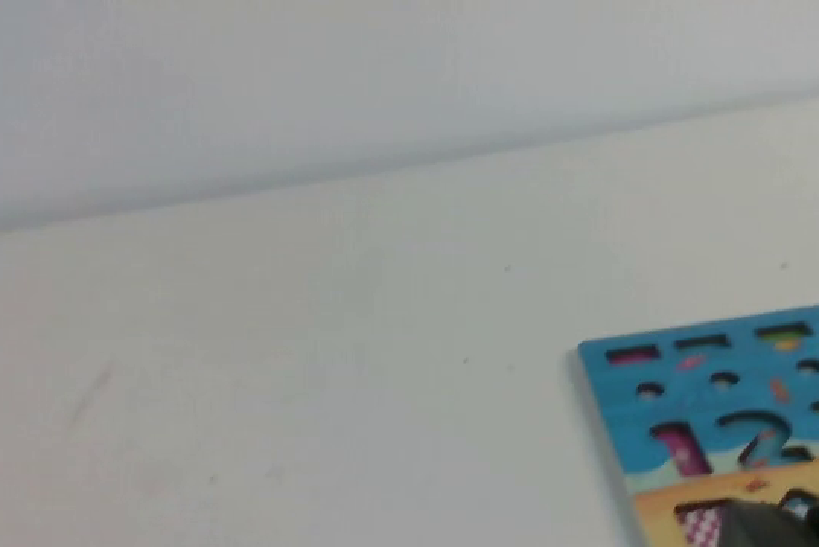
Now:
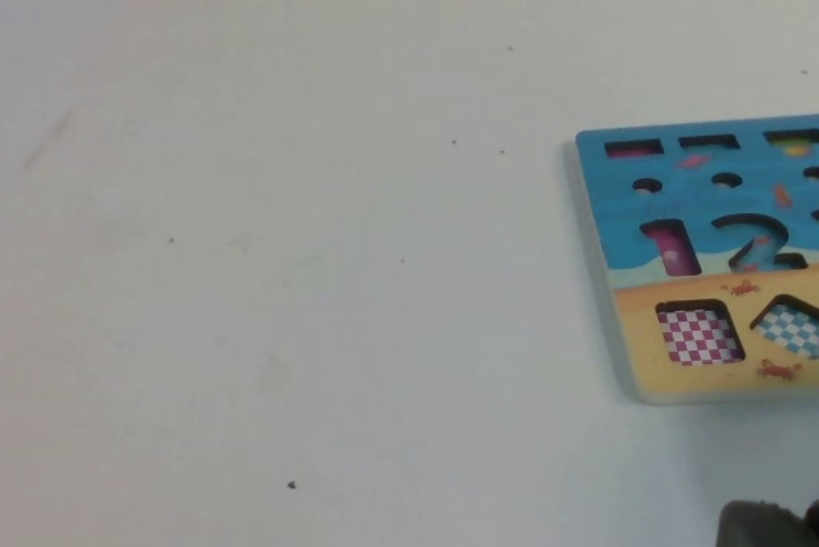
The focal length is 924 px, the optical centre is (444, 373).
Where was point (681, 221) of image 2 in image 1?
[687, 422]
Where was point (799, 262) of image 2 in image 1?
[806, 455]
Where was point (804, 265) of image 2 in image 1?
[811, 457]
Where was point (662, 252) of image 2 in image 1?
[674, 453]
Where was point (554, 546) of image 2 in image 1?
out of view
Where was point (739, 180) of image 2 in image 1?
[736, 378]
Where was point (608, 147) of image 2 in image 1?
[609, 354]
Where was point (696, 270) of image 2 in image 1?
[708, 470]
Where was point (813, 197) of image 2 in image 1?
[809, 389]
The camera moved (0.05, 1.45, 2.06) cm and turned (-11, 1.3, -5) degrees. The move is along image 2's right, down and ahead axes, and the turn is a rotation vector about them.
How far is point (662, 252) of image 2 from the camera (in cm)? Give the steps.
Same point in image 1: (674, 453)
Lens distortion: small
Corrected for the turn = (674, 453) rotated by (11, -1.3, 5) degrees = (652, 294)
Shift in y = 294 - 252 = 42 px
Pixels from centre = 294 - 373 = -79 px
Depth = (focal length × move down - pixels from centre × move ahead) / shift = (924 × 1.45 - (-79) × 2.06) / 42 = (1339.8 - (-162.74)) / 42 = 1502.54 / 42 = 35.8 cm
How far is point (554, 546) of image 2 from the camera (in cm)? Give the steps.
Same point in image 1: out of view, so can't triangulate
Estimated depth ≈ 26.4 cm
